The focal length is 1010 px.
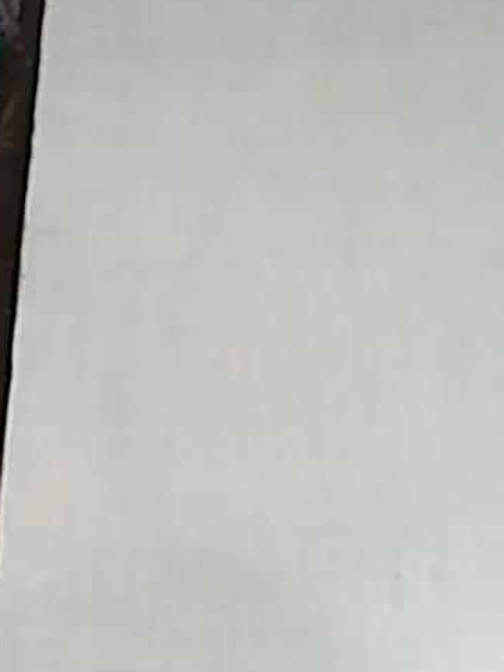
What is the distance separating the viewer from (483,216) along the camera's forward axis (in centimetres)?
28.0

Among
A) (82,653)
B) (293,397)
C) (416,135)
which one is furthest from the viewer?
(416,135)

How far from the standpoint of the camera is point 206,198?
0.29m

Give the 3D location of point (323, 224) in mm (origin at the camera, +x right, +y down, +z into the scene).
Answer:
(20, -31, 284)

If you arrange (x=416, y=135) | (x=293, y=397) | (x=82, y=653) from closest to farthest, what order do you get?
(x=82, y=653) < (x=293, y=397) < (x=416, y=135)

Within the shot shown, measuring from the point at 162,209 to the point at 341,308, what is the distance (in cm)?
5.9

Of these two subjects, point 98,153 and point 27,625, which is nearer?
point 27,625

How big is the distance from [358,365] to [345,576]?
0.05m

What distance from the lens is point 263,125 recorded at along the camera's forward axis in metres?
0.30

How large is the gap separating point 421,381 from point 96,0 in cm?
16.9

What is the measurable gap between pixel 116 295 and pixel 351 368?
0.07 meters

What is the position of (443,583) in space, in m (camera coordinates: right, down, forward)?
(0.043, 0.055, 0.242)

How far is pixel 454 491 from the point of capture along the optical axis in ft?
0.82

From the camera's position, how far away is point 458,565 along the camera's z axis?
243 mm

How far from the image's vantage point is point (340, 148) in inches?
11.56

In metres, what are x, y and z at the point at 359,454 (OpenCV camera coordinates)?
(0.026, 0.028, 0.254)

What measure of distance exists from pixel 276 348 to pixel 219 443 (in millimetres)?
30

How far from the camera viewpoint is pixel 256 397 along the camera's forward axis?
0.26 metres

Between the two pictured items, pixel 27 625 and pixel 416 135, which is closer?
pixel 27 625

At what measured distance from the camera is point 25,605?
0.24m

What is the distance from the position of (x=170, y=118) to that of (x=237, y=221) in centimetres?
4.3

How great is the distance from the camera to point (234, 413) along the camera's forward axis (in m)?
0.26
